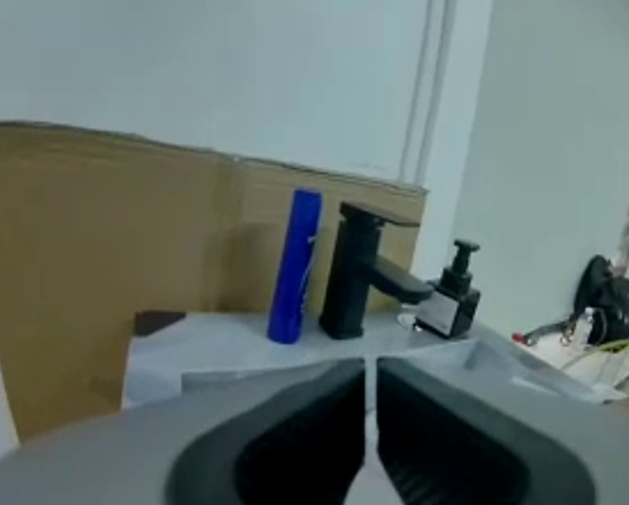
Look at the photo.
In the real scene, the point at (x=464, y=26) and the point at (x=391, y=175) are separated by 30.0cm, point to point.
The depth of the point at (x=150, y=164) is 38.9cm.
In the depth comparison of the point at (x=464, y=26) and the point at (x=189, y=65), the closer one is the point at (x=189, y=65).
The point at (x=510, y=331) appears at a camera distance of 118.8cm.
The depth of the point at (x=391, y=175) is 54.5cm.
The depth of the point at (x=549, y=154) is 98.4cm.
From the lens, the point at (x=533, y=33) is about 79.2cm away.
